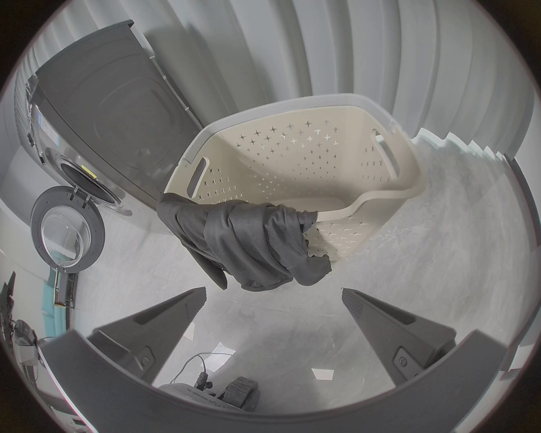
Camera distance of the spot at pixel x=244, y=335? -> 38.3 centimetres.
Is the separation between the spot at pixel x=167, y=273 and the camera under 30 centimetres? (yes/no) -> No.
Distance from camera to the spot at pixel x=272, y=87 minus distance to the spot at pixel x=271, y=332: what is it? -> 14.1 centimetres.
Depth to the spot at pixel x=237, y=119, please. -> 30.0 centimetres.
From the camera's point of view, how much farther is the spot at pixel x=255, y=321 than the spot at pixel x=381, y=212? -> 25.9 centimetres.
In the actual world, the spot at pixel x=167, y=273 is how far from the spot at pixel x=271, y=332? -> 54.1 centimetres.
